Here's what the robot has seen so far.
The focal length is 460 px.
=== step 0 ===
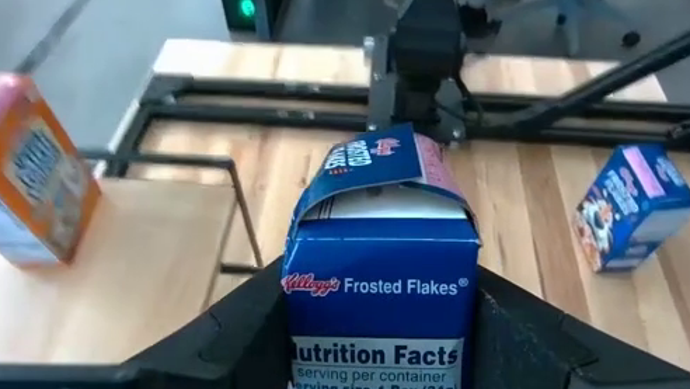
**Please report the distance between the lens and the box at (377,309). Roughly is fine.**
Looks like 8 cm.

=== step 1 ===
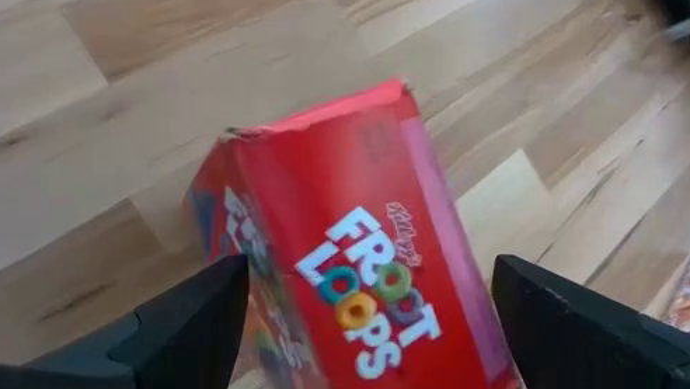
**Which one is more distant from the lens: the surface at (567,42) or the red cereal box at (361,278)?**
The surface at (567,42) is farther.

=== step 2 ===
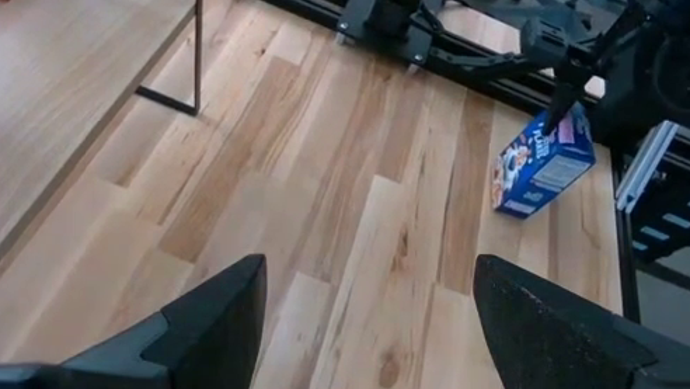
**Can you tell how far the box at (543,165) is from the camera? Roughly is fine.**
It's roughly 46 cm from the lens.

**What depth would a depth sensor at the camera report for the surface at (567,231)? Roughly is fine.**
Looks like 56 cm.

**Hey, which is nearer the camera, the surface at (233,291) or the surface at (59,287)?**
Pretty sure it's the surface at (233,291).

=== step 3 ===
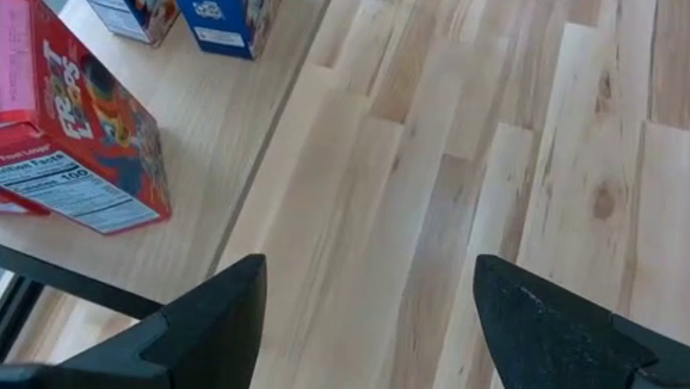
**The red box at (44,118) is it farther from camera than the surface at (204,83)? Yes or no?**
no

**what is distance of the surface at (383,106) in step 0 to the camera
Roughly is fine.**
It's roughly 61 cm from the lens.

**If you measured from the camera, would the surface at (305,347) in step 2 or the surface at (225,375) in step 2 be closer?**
That's the surface at (225,375) in step 2.

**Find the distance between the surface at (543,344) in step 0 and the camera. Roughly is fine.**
Depth: 6 cm.

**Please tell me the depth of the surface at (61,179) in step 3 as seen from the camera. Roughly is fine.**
That's 20 cm.

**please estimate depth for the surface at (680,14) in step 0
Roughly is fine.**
It's 220 cm away.

